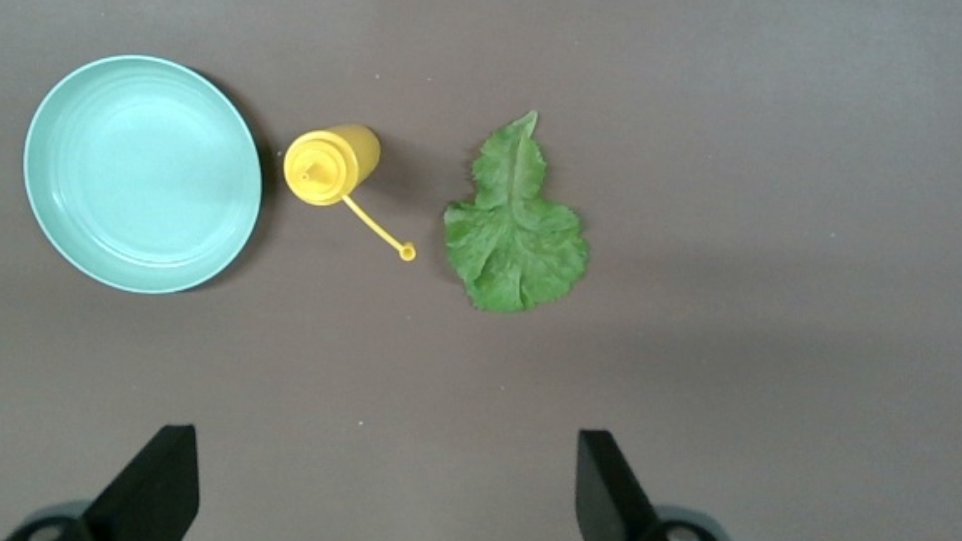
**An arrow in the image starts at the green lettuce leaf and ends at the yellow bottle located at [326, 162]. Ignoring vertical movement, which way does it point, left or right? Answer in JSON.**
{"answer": "left"}

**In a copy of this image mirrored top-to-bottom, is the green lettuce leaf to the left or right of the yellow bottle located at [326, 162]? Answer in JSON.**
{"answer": "right"}

